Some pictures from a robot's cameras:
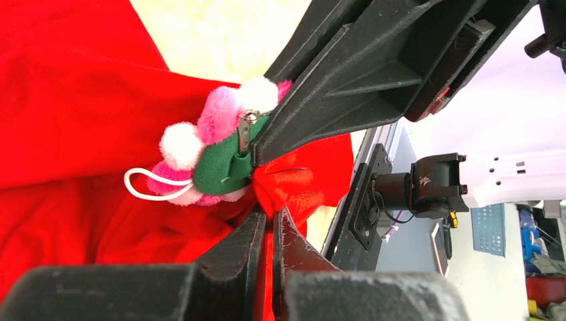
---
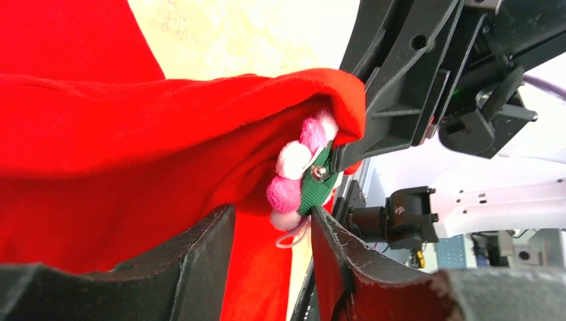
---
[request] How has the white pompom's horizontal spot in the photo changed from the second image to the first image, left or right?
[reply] Left.
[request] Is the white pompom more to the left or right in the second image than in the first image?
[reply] Right.
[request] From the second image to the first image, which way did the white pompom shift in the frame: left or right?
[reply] Left.
